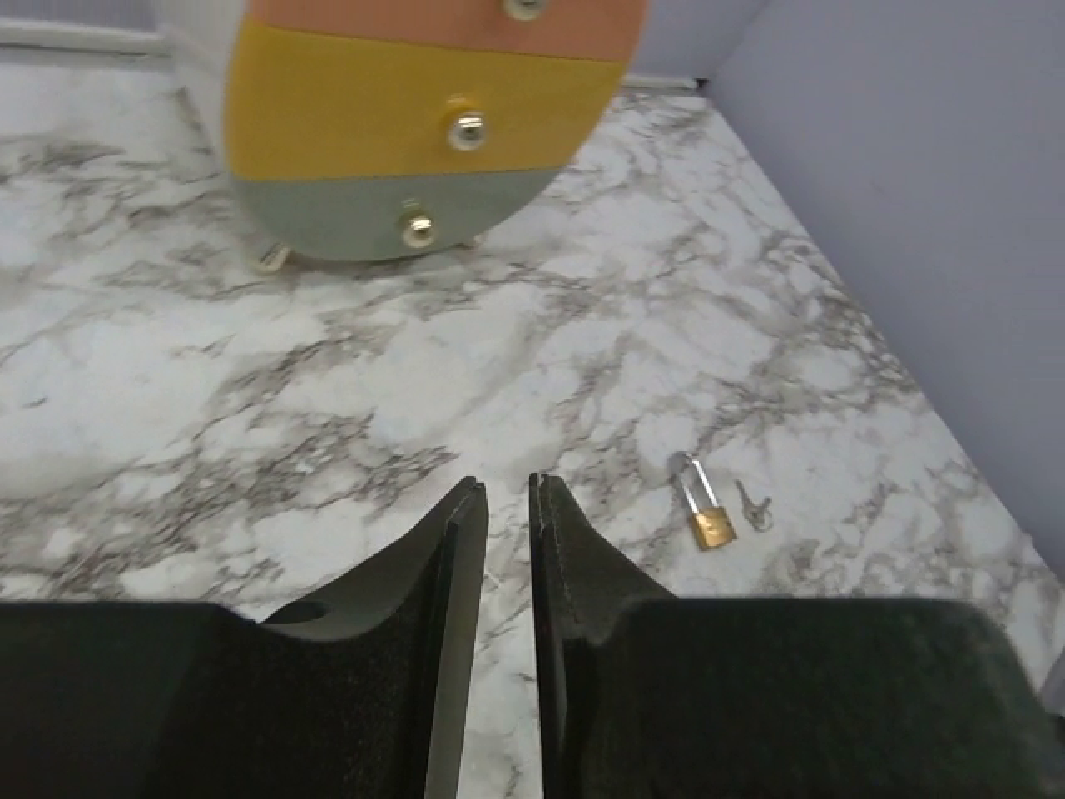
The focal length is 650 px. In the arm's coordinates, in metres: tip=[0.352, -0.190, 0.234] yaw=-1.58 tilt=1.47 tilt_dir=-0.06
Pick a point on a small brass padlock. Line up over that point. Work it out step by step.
Small brass padlock: at (711, 525)
Going straight down, the gripper lands at: (324, 673)
Error right in the image ≈ 0.244 m
Error up in the image ≈ 0.116 m
Image right, in the arm's axes = (cos(yaw), sin(yaw)) = (cos(-1.58), sin(-1.58)) = (-0.009, -1.000)
Image up, in the arm's axes = (-sin(yaw), cos(yaw)) = (1.000, -0.009)
Move = error right × image right + error up × image up = 0.244 × (-0.009, -1.000) + 0.116 × (1.000, -0.009) = (0.114, -0.245) m
New position = tip + move = (0.352, -0.190) + (0.114, -0.245) = (0.466, -0.435) m
Length of the move = √(0.114² + (-0.245)²) = 0.270 m
Lined up to begin with (within 0.02 m)? 0.270 ≥ 0.02, so no
